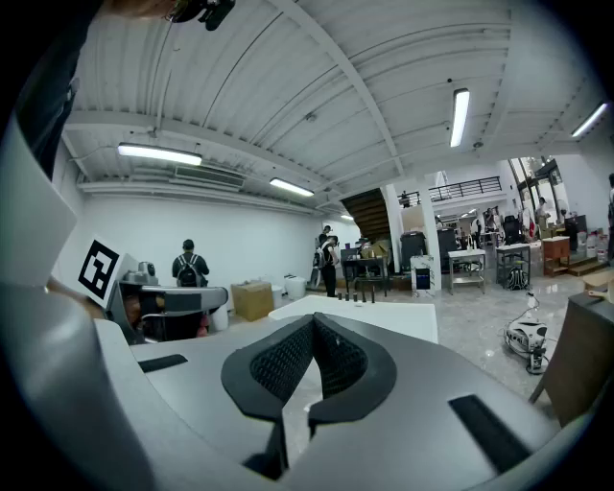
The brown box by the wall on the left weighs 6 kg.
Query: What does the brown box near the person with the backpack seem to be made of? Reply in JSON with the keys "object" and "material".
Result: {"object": "brown box", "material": "cardboard"}
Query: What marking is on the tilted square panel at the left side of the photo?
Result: It has a black-and-white square marker pattern, like a fiducial tag.
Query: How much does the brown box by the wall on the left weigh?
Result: The brown box weighs 6 kg.
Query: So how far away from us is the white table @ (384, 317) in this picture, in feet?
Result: 3.5 ft
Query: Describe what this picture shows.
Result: A wide-angle view over a gripper's dark jaws shows a large indoor workspace with a white ceiling, bright strip lights, several people, tables and assorted equipment.
